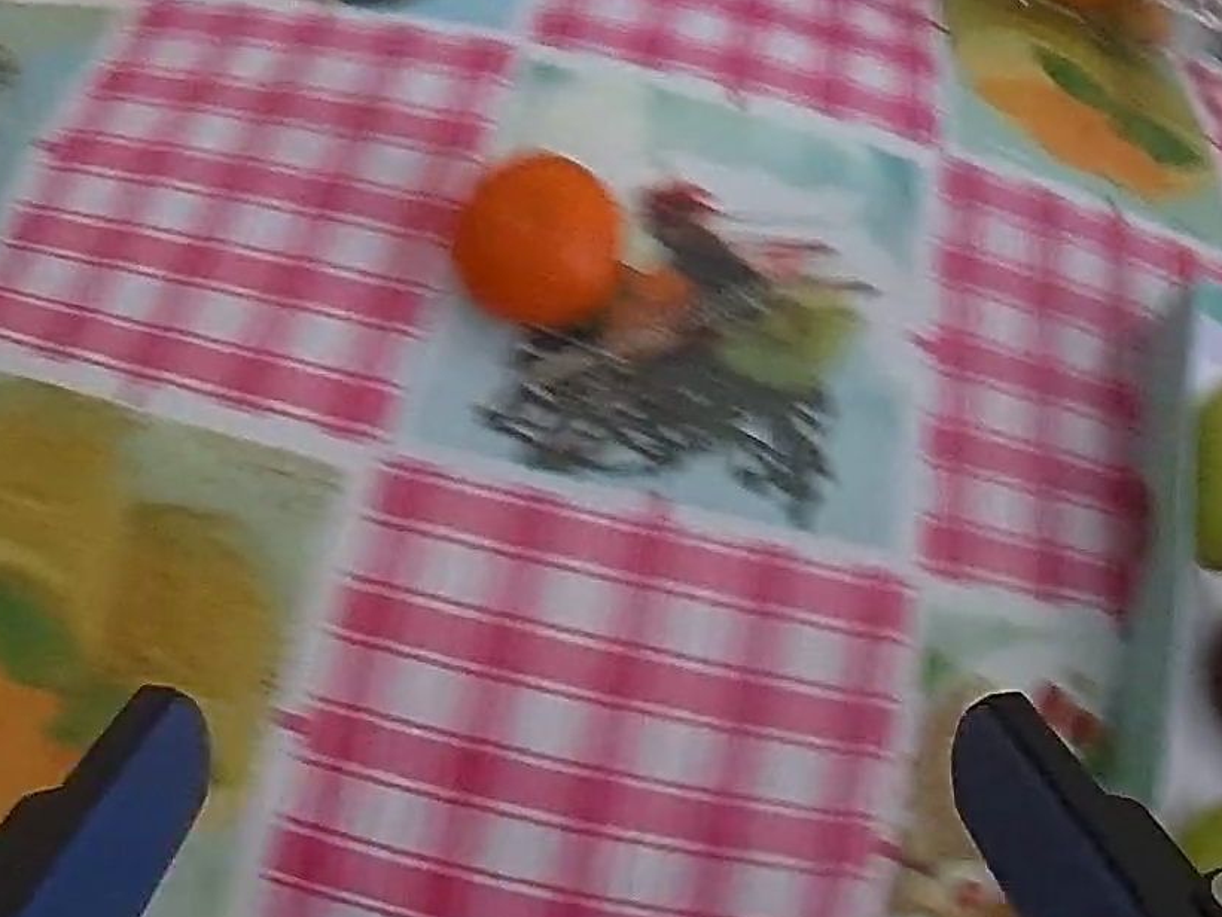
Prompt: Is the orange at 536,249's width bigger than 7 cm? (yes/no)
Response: No

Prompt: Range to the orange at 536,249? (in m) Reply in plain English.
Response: In camera coordinates, the orange at 536,249 has a depth of 0.188 m.

